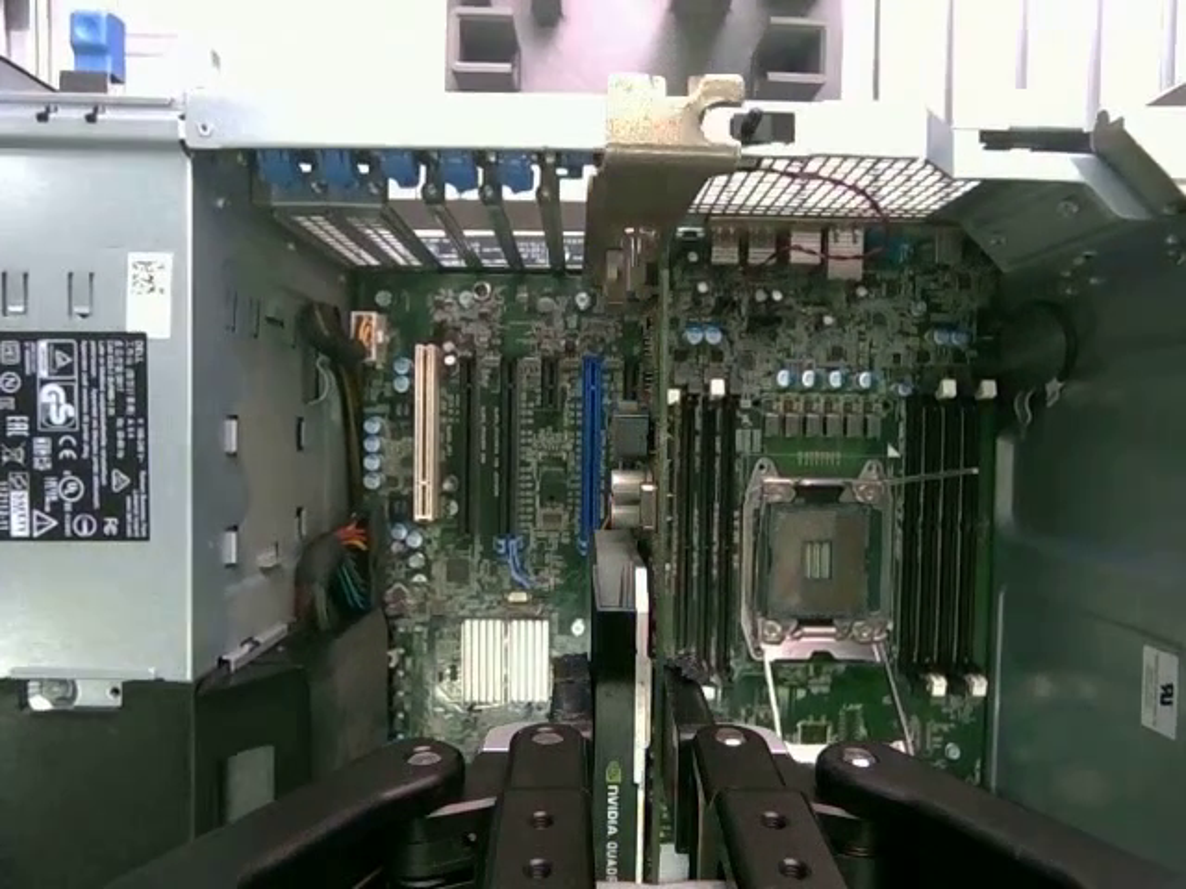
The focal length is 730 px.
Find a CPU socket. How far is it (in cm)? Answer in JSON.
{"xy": [818, 536], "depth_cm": 37.0}
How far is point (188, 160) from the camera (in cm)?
22.0
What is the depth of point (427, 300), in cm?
36.7
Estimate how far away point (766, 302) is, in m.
0.365
